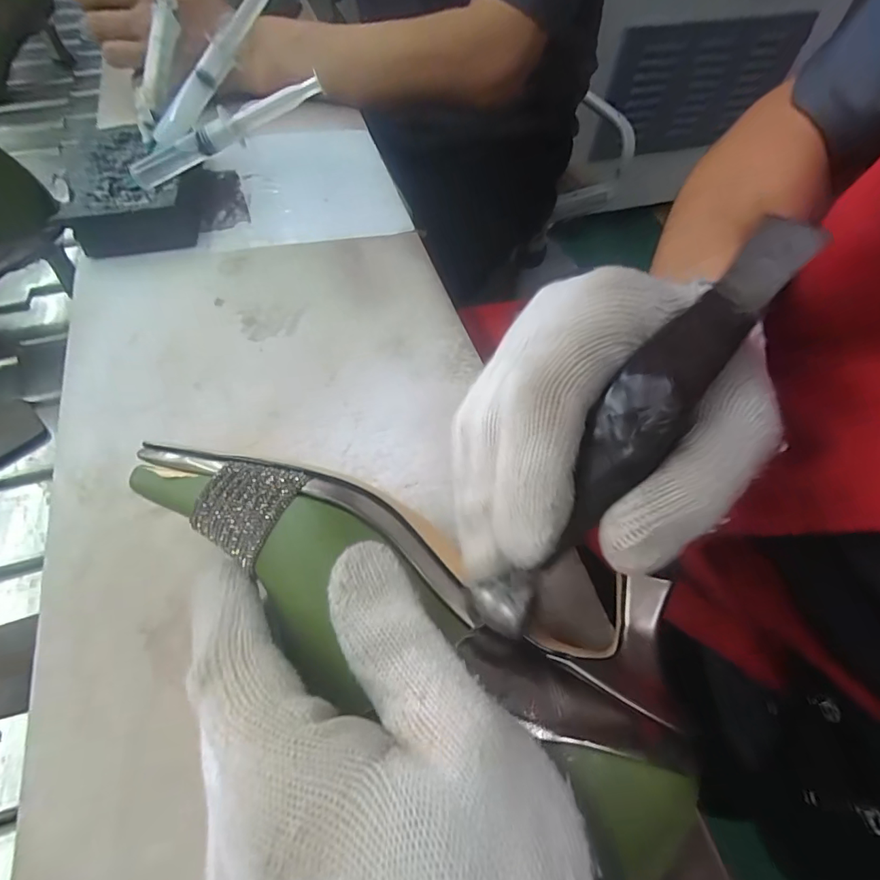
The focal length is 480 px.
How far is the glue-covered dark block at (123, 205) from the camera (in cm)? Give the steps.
Edges: (55, 218), (200, 219)
Actual size ≈ 11.1 cm
Size in pixels = √((200 − 55)² + (219 − 218)²) = 145 px
Depth = focal length × actual size / size in pixels = 480 × 11.1 / 145 = 36.7 cm
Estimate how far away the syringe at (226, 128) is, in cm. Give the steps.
Edges: (133, 182), (317, 81)
Actual size ≈ 14.5 cm
Size in pixels = √((317 − 133)² + (182 − 81)²) = 210 px
Depth = focal length × actual size / size in pixels = 480 × 14.5 / 210 = 33.1 cm
